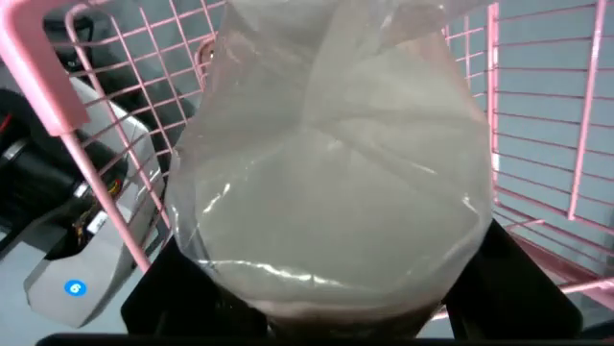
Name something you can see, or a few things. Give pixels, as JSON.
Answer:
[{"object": "pack", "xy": [335, 192]}]

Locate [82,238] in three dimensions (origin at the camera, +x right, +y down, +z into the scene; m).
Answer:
(-0.550, 0.157, 0.778)

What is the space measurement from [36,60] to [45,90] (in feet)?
0.057

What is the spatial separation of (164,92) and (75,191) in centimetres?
31.0

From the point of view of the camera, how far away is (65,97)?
19.6 centimetres

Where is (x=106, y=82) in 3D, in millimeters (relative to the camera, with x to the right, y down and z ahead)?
(-476, -224, 750)

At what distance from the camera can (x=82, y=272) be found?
745 mm

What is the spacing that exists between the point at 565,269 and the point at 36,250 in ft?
3.821

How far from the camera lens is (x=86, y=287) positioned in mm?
761

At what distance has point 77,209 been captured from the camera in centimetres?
79.6

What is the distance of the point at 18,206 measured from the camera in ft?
2.282

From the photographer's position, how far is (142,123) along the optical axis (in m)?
0.665

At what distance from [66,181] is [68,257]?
0.599 feet

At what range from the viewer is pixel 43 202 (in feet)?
2.312

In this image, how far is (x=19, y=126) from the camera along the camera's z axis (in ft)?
2.081
